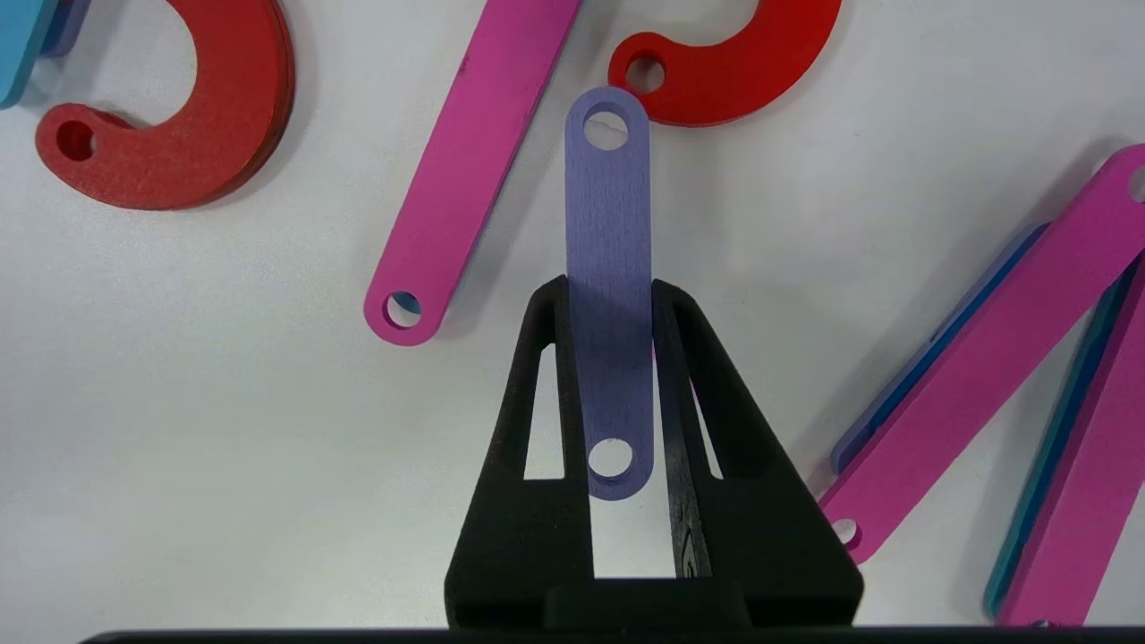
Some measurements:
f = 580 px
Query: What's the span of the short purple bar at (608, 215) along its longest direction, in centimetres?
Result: 9.1
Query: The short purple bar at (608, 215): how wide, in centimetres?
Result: 1.8
